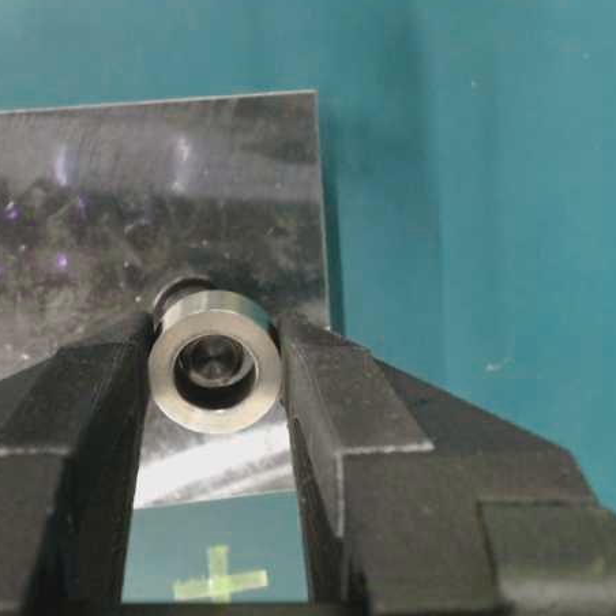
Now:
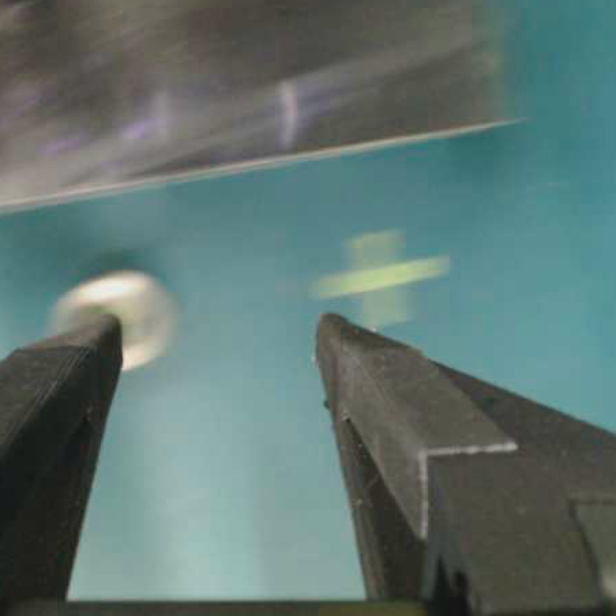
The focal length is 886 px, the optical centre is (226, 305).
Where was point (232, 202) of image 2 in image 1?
hidden
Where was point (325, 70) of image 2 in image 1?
hidden
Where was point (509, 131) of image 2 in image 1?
hidden
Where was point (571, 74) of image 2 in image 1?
hidden
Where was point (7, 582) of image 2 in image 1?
on the gripper
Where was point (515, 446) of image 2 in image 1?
on the gripper
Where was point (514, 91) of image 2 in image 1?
hidden
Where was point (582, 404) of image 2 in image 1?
out of view
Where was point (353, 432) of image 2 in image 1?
on the gripper
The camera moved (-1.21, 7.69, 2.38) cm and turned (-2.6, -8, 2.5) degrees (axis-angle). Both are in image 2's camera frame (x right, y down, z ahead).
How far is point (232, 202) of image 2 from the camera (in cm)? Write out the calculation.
Same point in image 1: hidden, so can't triangulate
Depth by eye ≈ 22.9 cm
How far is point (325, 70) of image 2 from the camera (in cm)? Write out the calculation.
Same point in image 1: hidden, so can't triangulate
Depth by eye ≈ 19.8 cm
